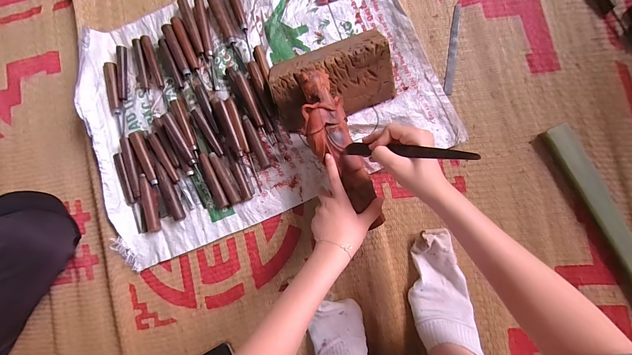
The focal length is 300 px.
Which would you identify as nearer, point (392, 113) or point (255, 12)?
point (392, 113)

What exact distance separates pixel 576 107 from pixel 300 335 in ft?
1.891

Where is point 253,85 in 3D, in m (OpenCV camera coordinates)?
(-0.116, -0.171, 0.552)

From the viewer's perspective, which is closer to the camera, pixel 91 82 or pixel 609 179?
pixel 609 179

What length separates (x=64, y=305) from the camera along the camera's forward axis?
600 millimetres

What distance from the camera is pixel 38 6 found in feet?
2.160

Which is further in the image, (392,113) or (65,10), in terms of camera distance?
(65,10)

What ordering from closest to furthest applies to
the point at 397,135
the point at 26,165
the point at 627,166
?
the point at 397,135
the point at 627,166
the point at 26,165

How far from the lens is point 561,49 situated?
1.654 ft

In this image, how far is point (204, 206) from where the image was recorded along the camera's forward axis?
22.79 inches

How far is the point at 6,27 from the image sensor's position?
2.182ft

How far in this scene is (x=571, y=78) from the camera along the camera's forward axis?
1.641 ft

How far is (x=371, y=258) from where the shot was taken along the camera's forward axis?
0.526 meters

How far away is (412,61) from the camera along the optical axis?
1.725 feet

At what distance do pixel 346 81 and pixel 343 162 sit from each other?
0.475ft

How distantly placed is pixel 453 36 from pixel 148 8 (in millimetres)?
614

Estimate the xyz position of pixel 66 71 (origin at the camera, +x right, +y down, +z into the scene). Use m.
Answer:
(-0.542, -0.230, 0.644)

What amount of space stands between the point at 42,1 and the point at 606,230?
118.0 centimetres

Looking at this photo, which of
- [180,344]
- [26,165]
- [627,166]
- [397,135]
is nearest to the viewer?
[397,135]

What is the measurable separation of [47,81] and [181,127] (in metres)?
0.344

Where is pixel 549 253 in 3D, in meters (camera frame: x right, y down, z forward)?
(0.386, 0.125, 0.490)

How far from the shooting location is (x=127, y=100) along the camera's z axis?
2.000ft

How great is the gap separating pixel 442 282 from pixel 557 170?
26.7 centimetres
